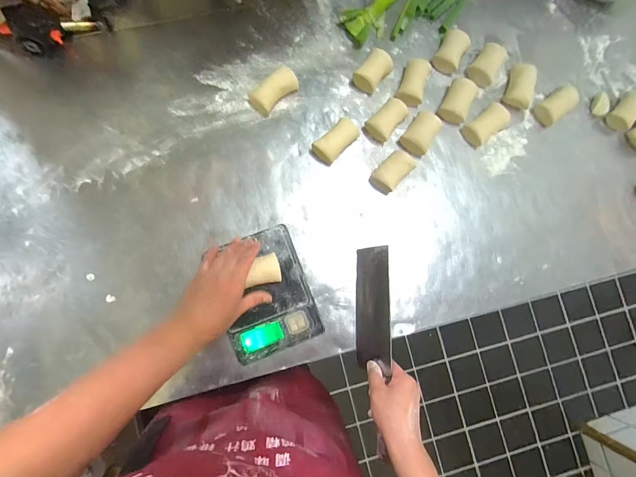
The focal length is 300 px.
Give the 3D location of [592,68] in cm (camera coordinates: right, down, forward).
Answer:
(57.0, -35.3, 63.0)

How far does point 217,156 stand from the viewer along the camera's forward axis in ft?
1.822

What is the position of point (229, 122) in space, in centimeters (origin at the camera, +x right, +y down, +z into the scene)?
(-16.5, -21.7, 56.8)

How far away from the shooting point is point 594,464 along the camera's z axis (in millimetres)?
1214

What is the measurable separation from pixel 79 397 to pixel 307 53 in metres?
0.635

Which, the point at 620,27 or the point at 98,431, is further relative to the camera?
the point at 620,27

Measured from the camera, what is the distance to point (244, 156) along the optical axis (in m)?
0.560

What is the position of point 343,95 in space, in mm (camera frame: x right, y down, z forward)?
(50, -275, 584)

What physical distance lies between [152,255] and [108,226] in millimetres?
95

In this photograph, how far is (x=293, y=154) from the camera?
569 millimetres

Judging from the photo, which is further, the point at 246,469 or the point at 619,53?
the point at 619,53

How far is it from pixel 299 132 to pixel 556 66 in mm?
547

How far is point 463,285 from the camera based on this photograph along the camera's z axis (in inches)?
22.48

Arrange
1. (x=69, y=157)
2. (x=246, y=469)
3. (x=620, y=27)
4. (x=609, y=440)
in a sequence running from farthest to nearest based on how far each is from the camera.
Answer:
(x=609, y=440) > (x=620, y=27) > (x=69, y=157) > (x=246, y=469)

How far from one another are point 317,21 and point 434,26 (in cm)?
23.5

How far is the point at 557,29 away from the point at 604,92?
0.531 ft

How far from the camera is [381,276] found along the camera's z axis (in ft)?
1.580

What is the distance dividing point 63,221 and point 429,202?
26.00 inches

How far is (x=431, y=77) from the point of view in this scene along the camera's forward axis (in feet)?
1.965

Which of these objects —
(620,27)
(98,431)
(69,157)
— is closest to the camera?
(98,431)

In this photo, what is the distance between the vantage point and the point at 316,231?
0.560m

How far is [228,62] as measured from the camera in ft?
1.918

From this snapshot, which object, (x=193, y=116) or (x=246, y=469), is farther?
(x=193, y=116)
